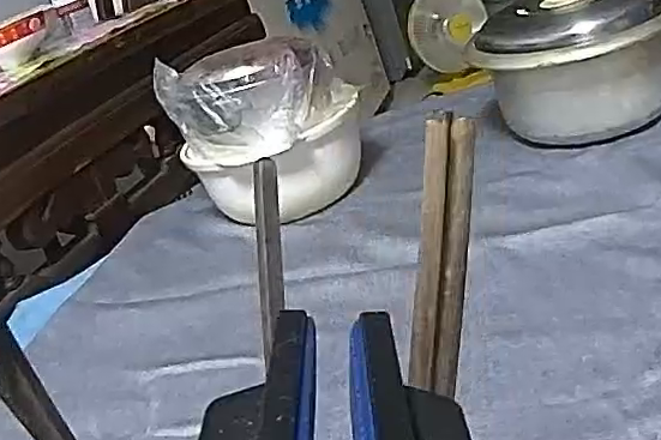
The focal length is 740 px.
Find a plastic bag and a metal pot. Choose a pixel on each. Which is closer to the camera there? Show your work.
Plastic bag: pixel (245, 101), depth ≈ 65.3 cm
Metal pot: pixel (578, 58), depth ≈ 58.0 cm
Compare the depths: 58.0 < 65.3
Answer: metal pot
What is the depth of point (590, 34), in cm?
59.1
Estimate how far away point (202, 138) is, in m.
0.68
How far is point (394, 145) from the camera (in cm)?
78.2
